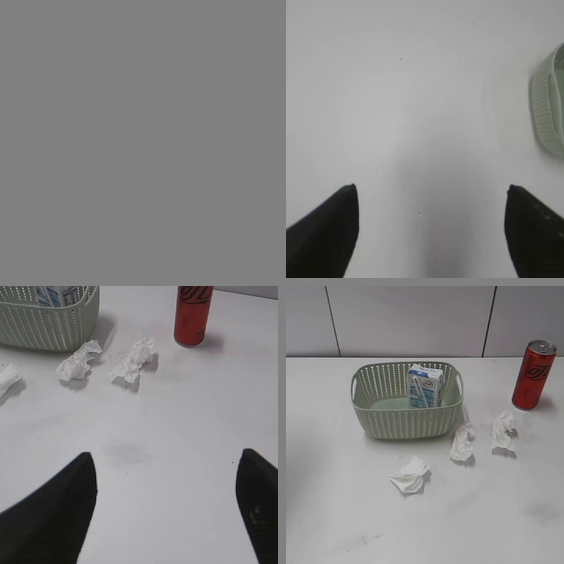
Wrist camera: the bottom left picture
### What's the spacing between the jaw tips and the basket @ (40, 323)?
about 376 millimeters

